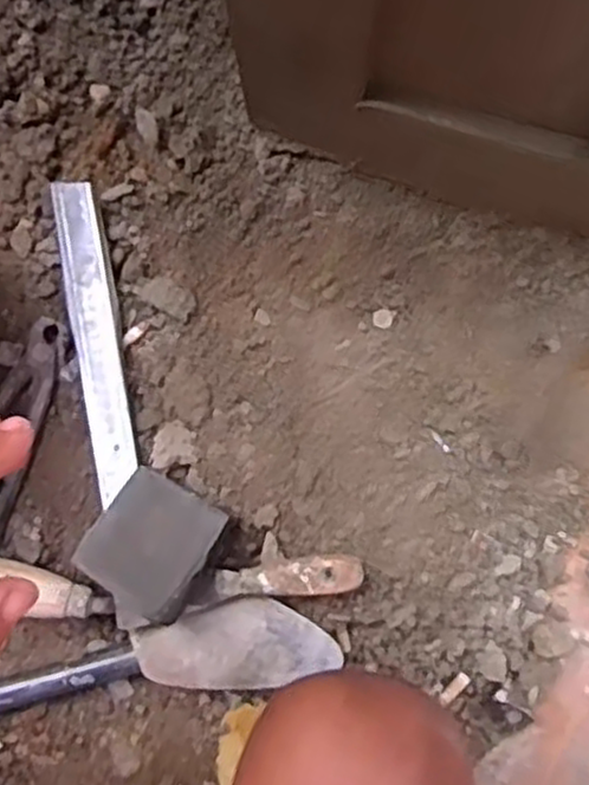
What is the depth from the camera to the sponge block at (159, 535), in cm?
58.0
